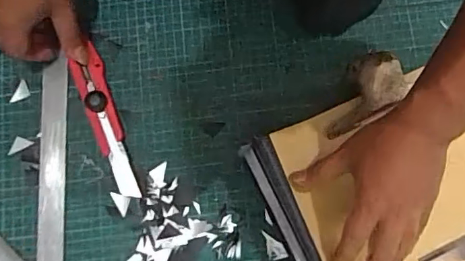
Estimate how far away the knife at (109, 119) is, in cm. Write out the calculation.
Opposite edges: (86, 38), (139, 199)
True size parallel to the image plane ≈ 17.7 cm
Size in the image = √((139 - 86)² + (199 - 38)²) = 169 px
Focal length ≈ 470 px
Depth = focal length · true size / size in the image = 470 · 17.7 / 169 = 49.2 cm
